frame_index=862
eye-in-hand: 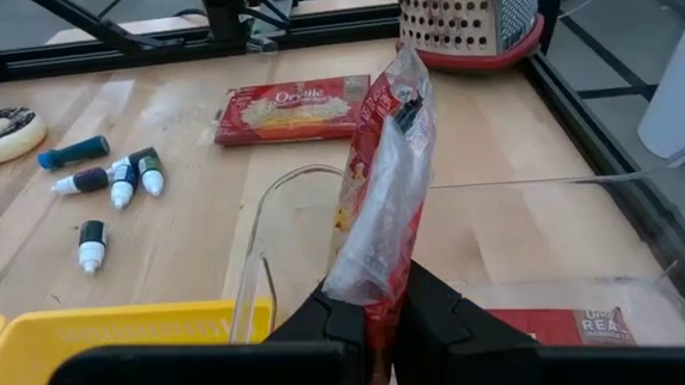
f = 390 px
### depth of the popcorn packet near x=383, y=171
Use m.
~0.084 meters

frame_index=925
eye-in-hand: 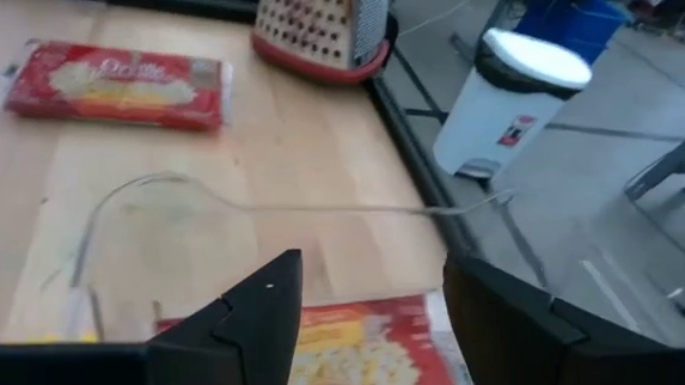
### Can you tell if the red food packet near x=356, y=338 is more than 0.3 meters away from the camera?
No

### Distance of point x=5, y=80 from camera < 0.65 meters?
Yes

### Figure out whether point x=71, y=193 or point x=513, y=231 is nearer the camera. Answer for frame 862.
Point x=513, y=231

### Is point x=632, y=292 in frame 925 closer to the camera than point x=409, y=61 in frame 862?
No

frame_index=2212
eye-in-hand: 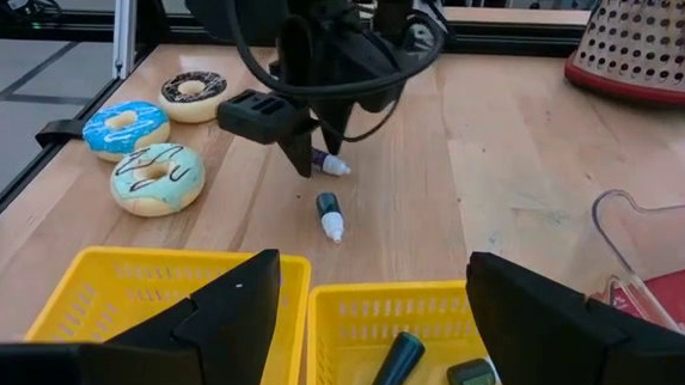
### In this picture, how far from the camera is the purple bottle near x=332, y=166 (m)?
~0.381 meters

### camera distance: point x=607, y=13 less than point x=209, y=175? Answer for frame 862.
No

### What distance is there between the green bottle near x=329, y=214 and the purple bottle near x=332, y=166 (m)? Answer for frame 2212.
~0.070 meters

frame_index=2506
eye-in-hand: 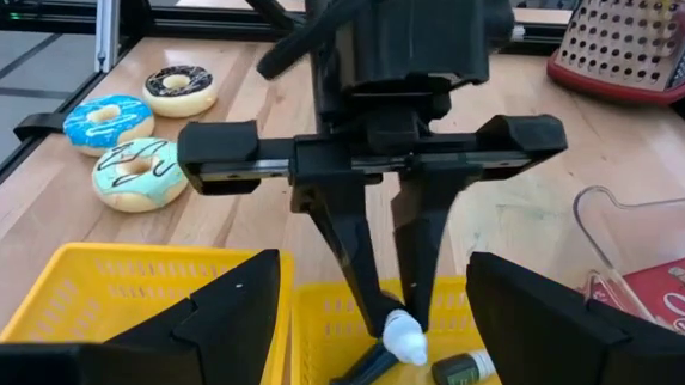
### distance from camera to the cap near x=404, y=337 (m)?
~0.162 meters

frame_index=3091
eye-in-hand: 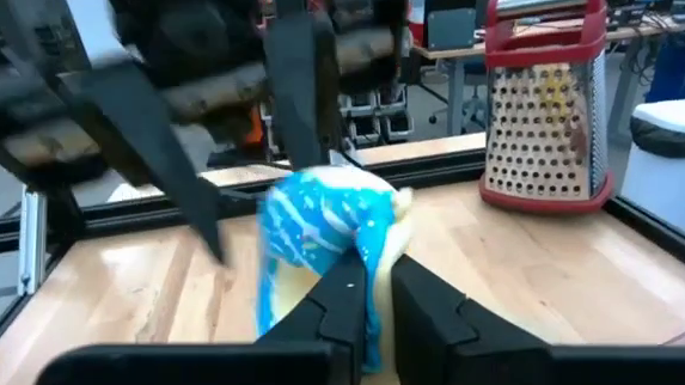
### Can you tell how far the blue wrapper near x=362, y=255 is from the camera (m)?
~0.091 meters

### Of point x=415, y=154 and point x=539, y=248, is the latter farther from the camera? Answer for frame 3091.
No

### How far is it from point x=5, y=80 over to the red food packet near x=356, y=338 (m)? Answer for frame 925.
~0.357 meters

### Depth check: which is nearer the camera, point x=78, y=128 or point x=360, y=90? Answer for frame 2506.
Point x=360, y=90

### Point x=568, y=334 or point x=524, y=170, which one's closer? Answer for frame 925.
Point x=568, y=334

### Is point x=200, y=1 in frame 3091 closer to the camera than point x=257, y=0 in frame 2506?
Yes

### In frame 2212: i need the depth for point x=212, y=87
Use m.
~0.450 meters

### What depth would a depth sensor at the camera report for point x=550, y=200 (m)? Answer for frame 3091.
~0.477 meters

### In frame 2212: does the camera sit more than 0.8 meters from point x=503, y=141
No

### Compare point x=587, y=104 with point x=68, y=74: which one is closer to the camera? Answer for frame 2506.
Point x=587, y=104

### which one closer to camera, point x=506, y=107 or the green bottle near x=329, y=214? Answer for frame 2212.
The green bottle near x=329, y=214

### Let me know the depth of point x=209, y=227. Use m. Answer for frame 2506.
~0.328 meters

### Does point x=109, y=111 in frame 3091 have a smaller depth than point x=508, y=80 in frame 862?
Yes

